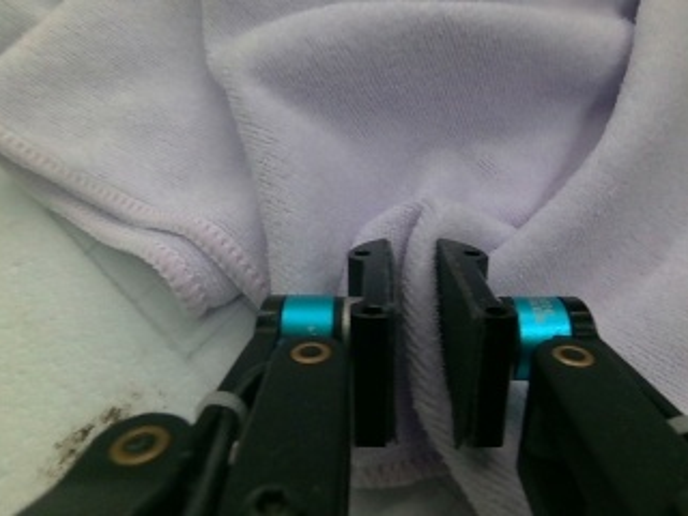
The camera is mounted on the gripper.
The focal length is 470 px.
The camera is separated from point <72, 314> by thirteen centimetres.
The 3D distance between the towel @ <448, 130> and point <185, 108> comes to eight centimetres.
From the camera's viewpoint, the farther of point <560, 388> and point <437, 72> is point <437, 72>.
